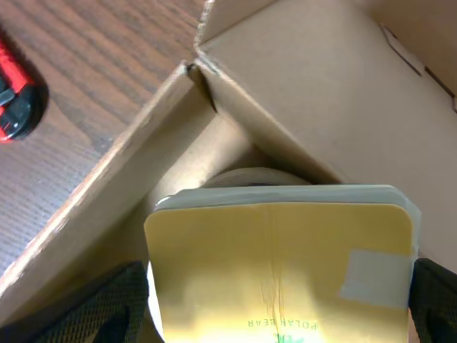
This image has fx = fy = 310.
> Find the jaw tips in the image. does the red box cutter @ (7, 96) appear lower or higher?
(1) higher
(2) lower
1
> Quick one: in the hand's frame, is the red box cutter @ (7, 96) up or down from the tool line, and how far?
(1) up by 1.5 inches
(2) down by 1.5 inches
1
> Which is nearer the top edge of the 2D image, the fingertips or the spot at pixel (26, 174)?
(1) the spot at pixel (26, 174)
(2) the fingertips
1
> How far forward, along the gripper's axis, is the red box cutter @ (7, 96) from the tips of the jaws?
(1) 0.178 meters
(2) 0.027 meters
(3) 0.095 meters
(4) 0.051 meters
3
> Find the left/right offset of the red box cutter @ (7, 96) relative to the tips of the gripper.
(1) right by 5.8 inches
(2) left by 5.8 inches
2
